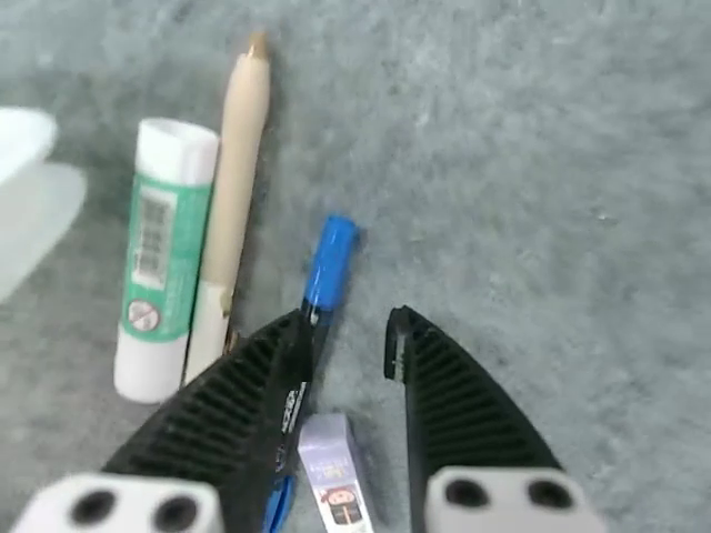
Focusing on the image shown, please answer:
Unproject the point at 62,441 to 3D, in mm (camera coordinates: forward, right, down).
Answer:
(181, -102, 64)

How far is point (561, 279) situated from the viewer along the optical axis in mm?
147

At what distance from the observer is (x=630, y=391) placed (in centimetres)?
16.2

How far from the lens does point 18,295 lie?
0.158 meters

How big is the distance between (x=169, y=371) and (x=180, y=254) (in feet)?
0.128

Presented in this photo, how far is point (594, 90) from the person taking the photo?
127 mm

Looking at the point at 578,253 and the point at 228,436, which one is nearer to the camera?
the point at 228,436

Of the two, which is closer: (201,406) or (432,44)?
(201,406)

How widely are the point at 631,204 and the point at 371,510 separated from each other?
0.131m

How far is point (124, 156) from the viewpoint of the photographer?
0.140 meters

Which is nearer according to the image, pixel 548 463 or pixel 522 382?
pixel 548 463

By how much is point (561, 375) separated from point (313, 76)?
0.387 ft

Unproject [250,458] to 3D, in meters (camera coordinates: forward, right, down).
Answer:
(0.085, -0.017, 0.033)

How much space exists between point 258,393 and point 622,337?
0.377 ft

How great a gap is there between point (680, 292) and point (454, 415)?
9.2 centimetres

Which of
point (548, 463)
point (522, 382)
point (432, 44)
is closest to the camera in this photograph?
point (548, 463)

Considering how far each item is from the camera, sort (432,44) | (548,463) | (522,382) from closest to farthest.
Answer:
(548,463)
(432,44)
(522,382)

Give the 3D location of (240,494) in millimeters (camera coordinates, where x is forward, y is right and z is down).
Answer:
(80, -17, 37)

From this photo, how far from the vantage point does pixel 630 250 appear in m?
0.143

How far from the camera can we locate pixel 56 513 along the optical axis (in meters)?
0.066

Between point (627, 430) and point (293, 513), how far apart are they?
122 mm

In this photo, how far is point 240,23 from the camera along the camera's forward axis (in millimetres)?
126

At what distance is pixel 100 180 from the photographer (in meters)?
0.143
